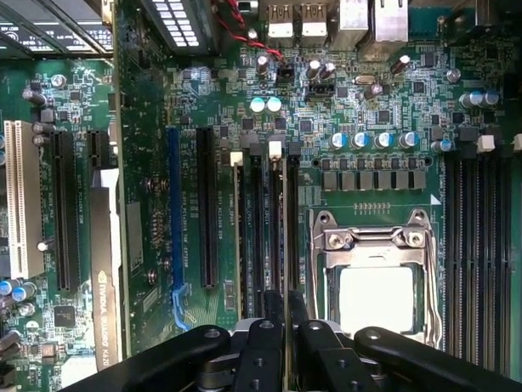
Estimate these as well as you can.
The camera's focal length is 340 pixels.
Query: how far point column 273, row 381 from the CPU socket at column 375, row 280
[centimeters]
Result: About 13.3 centimeters.
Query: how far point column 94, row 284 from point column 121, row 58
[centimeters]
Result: About 8.5 centimeters.
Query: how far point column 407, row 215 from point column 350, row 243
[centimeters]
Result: About 3.9 centimeters.
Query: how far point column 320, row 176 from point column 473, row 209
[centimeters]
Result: About 9.2 centimeters.
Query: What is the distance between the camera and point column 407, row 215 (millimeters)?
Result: About 197 millimeters.
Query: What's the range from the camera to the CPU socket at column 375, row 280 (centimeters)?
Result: About 19.2 centimeters.
